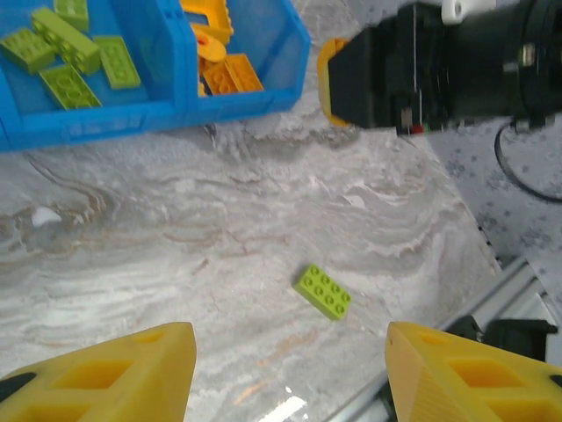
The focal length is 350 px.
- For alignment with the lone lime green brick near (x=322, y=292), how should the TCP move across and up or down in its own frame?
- Right 3.7 centimetres and down 17.3 centimetres
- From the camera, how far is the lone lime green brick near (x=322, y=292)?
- 38.1 centimetres
